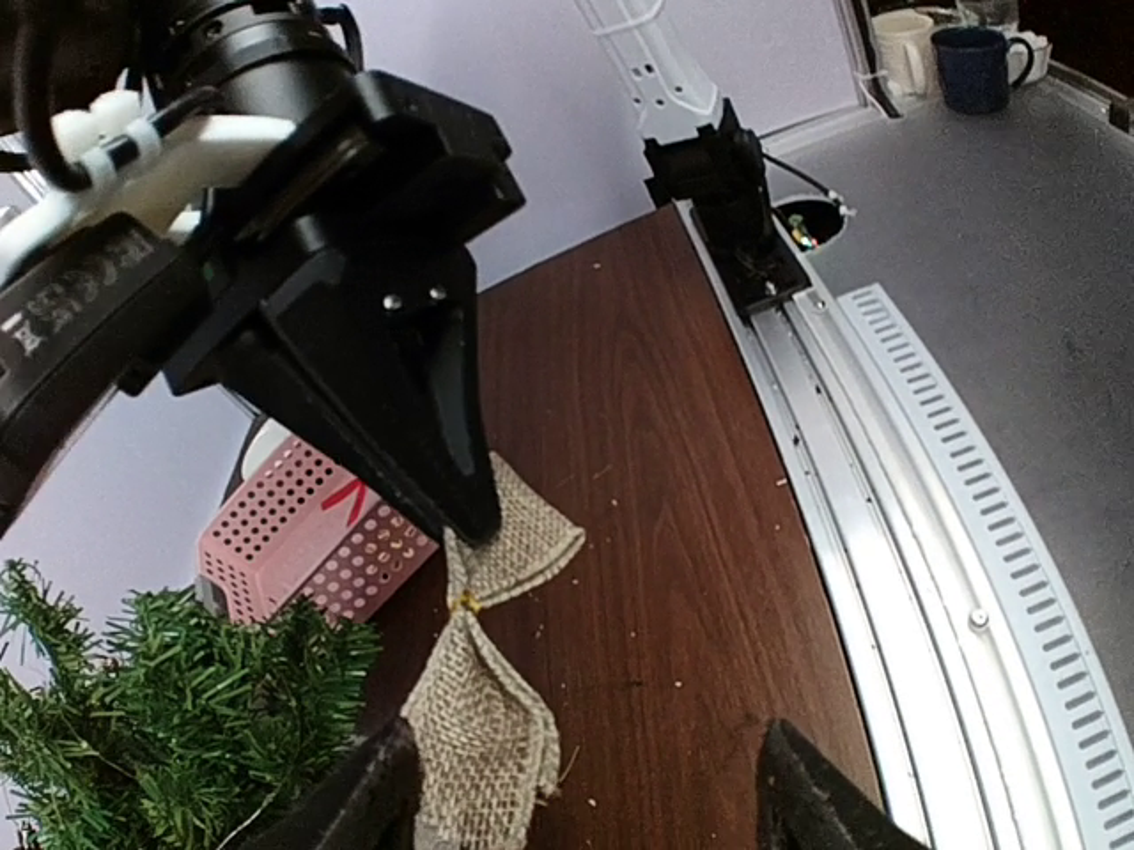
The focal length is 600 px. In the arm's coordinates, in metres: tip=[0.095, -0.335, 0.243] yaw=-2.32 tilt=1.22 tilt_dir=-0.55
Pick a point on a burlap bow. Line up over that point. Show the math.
Burlap bow: at (486, 734)
Going straight down, the gripper lands at: (798, 828)
Offset right in the picture ≈ -0.022 m
Offset up in the picture ≈ 0.006 m
Picture right, in the arm's axes = (cos(yaw), sin(yaw)) = (cos(-2.32), sin(-2.32)) = (-0.681, -0.732)
Picture up, in the arm's axes = (-sin(yaw), cos(yaw)) = (0.732, -0.681)
Move = offset right × picture right + offset up × picture up = -0.022 × (-0.681, -0.732) + 0.006 × (0.732, -0.681) = (0.019, 0.012) m
Target = tip + move = (0.095, -0.335) + (0.019, 0.012) = (0.114, -0.323) m
Distance to move = √(0.019² + 0.012²) = 0.022 m
Lined up before moving (within 0.02 m)? 0.022 ≥ 0.02, so no
